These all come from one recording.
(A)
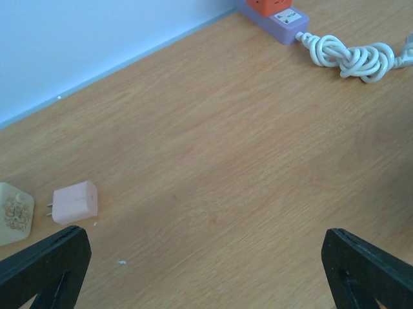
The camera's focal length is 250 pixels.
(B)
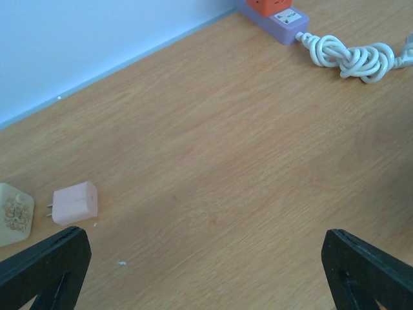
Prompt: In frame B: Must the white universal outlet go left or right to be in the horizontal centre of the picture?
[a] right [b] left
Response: [b]

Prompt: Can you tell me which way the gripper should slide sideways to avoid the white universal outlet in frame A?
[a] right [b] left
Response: [b]

